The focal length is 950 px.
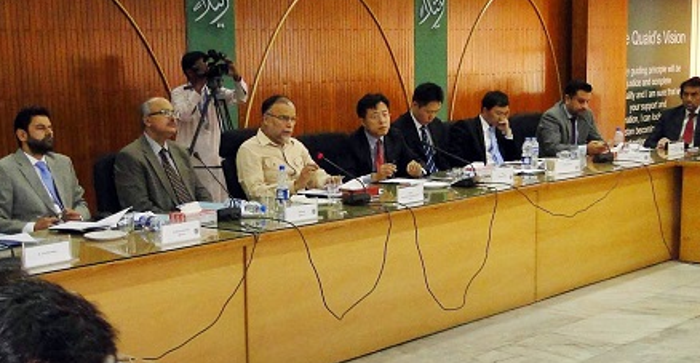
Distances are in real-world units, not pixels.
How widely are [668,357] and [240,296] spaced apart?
1.98m

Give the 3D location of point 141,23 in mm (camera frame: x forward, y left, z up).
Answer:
(5924, 1307, 992)

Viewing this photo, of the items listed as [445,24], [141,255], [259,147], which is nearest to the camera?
[141,255]

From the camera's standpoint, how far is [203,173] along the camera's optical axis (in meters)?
5.47

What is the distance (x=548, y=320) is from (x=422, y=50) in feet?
11.3

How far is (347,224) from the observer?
4.28 meters

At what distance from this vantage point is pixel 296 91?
22.8ft

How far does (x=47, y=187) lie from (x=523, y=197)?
2492 millimetres

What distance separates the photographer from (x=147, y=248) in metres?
3.54

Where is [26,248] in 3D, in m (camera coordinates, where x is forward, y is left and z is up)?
(3.15, 1.10, -0.23)

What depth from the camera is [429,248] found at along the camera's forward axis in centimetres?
469

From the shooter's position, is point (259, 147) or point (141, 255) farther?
point (259, 147)

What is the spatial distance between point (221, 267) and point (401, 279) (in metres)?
1.12

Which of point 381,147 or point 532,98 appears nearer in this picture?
point 381,147

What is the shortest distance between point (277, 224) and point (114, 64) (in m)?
2.29

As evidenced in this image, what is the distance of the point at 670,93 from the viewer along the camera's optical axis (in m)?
10.8

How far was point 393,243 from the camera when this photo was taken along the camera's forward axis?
4512mm

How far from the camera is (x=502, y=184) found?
5.17 meters

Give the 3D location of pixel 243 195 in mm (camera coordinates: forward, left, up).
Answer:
(5212, 585, -79)

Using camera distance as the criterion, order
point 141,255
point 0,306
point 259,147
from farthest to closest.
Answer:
point 259,147
point 141,255
point 0,306

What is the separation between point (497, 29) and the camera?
871cm

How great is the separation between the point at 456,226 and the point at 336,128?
2.63 meters

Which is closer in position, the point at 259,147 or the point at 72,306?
the point at 72,306
